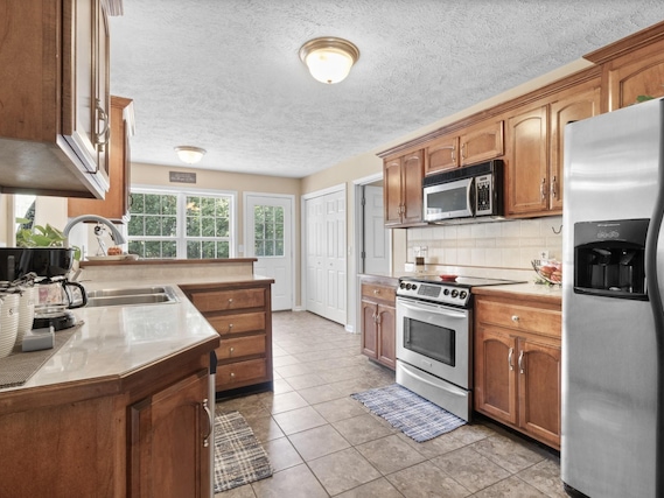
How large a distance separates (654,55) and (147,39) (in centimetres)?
268

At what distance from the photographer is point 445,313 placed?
8.42 ft

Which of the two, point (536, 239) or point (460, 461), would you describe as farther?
point (536, 239)

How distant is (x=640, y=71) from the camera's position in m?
1.82

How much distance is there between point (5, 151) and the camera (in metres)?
0.88

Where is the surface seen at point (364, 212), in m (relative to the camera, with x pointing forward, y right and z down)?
(5.08, 0.45, -0.49)

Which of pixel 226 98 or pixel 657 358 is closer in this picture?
pixel 657 358

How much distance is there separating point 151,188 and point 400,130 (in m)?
3.76

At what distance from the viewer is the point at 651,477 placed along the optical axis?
4.63ft

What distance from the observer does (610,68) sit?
1.93 metres

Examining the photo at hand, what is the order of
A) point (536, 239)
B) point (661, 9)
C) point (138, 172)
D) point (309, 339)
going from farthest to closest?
point (138, 172), point (309, 339), point (536, 239), point (661, 9)

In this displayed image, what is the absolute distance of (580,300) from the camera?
1.64m

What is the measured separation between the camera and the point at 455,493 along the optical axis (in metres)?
1.74

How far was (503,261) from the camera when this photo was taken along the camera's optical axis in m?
3.01

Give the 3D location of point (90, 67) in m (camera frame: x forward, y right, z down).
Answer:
(1.04, -0.68, -0.51)

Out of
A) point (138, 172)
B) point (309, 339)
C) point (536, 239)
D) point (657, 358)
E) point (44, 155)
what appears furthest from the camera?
point (138, 172)

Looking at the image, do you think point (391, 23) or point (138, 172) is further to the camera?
point (138, 172)

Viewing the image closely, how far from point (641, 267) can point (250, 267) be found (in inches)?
106

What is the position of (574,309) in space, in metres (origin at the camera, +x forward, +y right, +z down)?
(1.66, 1.08, 0.27)

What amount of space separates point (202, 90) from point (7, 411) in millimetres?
2779

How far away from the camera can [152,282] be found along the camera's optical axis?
2.80 meters

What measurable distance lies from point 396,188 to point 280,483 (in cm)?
271

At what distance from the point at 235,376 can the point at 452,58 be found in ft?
8.82
